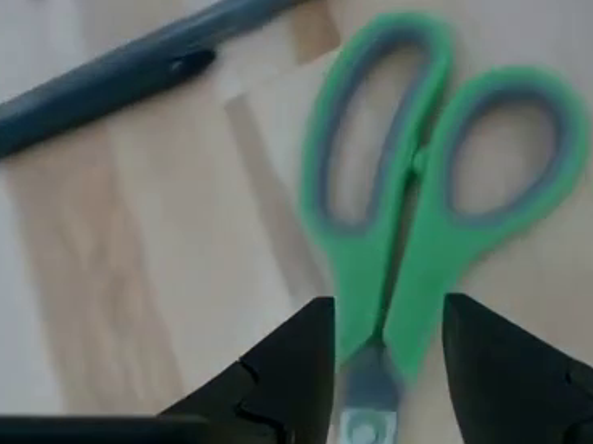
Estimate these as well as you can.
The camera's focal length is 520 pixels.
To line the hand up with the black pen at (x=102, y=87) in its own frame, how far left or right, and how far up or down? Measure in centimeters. The alignment correction needed for the black pen at (x=102, y=87) in gripper coordinates is 9.2 centimeters to the left and 4.1 centimeters up.
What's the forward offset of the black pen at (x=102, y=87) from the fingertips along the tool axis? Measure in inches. Along the tool axis, the black pen at (x=102, y=87) sits beyond the tool tip by 3.3 inches.
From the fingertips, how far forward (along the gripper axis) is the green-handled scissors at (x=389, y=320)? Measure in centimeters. The approach depth from the fingertips to the green-handled scissors at (x=389, y=320) is about 2.9 centimeters.
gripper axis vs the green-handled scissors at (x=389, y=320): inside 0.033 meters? Yes
